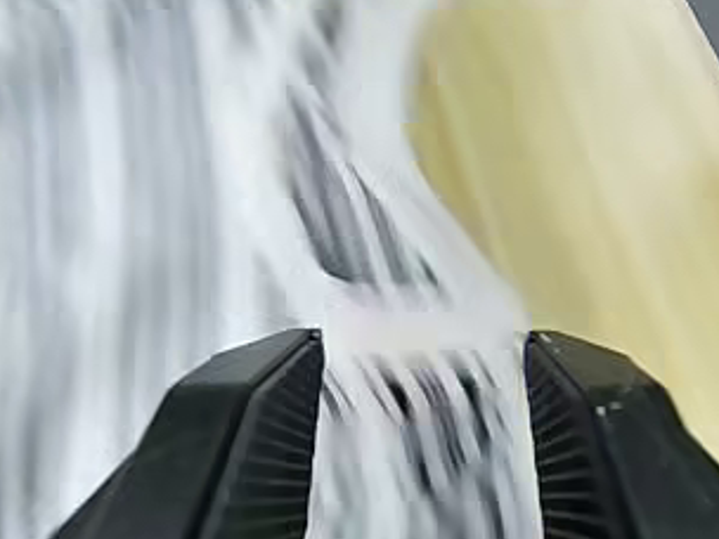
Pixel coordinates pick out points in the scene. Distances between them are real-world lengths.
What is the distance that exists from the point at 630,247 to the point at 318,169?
0.097m

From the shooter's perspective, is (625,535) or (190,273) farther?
(190,273)

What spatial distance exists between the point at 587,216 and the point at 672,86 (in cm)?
6.8

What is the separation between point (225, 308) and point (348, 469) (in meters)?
0.054

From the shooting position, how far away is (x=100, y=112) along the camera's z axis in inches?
8.86

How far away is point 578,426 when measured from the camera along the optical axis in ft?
0.226

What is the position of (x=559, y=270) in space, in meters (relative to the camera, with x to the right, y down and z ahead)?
(0.058, 0.000, 0.204)

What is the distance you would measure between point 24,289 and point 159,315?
3.7 cm

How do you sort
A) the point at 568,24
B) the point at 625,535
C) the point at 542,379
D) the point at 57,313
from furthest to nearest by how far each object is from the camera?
the point at 568,24 → the point at 57,313 → the point at 542,379 → the point at 625,535

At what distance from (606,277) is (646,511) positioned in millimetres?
156

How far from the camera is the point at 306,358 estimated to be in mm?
91

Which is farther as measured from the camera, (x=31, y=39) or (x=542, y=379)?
(x=31, y=39)

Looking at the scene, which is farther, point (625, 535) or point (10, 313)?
point (10, 313)

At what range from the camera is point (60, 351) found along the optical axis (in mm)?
187

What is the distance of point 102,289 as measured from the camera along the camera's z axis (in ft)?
0.642

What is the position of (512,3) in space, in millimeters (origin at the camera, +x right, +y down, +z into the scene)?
(55, -94, 256)

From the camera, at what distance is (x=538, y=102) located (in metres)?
0.235

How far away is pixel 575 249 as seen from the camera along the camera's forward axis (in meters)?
0.208

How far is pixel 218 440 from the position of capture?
0.068 metres

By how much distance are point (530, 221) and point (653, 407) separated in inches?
5.85

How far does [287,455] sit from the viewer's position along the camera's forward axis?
8.1 centimetres

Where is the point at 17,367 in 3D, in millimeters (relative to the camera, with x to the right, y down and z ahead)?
(-84, 25, 188)

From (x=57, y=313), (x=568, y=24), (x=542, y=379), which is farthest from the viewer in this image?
(x=568, y=24)
